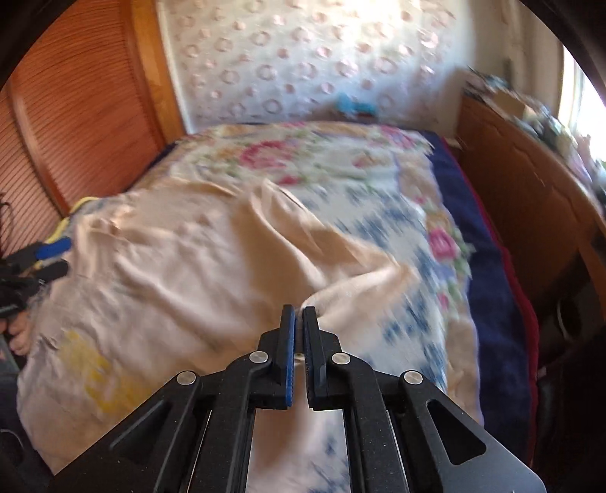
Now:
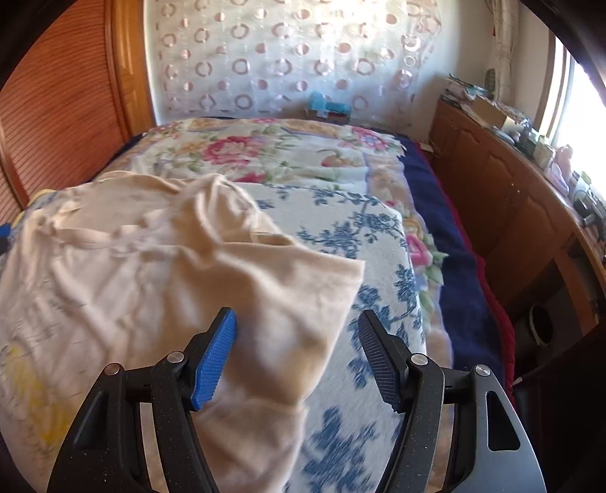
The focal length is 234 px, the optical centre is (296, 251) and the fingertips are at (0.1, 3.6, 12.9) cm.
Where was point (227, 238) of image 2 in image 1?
[284, 236]
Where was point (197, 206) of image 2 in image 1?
[254, 207]
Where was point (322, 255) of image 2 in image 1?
[366, 250]
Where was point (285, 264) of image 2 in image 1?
[334, 259]
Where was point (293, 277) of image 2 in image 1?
[341, 270]
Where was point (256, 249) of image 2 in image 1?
[309, 245]
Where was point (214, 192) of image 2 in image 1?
[266, 195]
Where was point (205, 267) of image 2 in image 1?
[266, 260]
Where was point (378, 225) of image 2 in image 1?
[406, 221]
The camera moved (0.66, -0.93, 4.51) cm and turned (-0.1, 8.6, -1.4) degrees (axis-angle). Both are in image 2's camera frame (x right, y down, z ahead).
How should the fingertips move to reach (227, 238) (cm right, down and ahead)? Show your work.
Same point in image 1: (284, 236)
Lens distortion: small
Corrected for the turn = (284, 236) rotated by (0.1, -8.6, 1.4) degrees = (249, 235)
Disparity in x = 249 - 227 = 22 px
Pixels from centre = 249 - 296 = -47 px
Depth = (focal length * move right - pixels from centre * move ahead) / disparity = (234 * 0.66 - (-47) * 4.51) / 22 = (154.44 - (-211.97)) / 22 = 366.41 / 22 = 16.7 cm
Right of the camera: about -5.1 cm
Down from the camera: about -0.9 cm
From the fingertips = (right, down, depth) - fingertips = (-5.1, -0.9, 16.7) - (0.1, 3.6, 12.9) = (-5.2, -4.5, 3.8) cm
If I closed now, would that point be between the fingertips? no
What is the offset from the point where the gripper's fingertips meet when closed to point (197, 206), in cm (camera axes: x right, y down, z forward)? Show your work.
Same point in image 1: (254, 207)
Lens distortion: too large to triangulate
Estimated depth: about 18.8 cm
Right of the camera: about -8.6 cm
Down from the camera: about -3.9 cm
From the fingertips = (right, down, depth) - fingertips = (-8.6, -3.9, 18.8) - (0.1, 3.6, 12.9) = (-8.7, -7.5, 5.9) cm
If I closed now, would that point be between the fingertips? no
